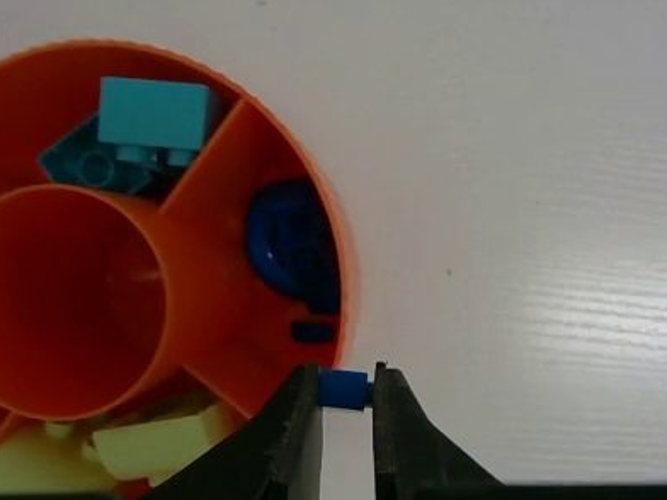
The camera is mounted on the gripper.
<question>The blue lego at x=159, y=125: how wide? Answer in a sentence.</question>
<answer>The blue lego at x=159, y=125 has a width of 3.3cm.</answer>
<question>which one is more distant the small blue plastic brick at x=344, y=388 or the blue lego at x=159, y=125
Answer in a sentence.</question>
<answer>Out of the small blue plastic brick at x=344, y=388 and the blue lego at x=159, y=125, the one further from the camera is the blue lego.</answer>
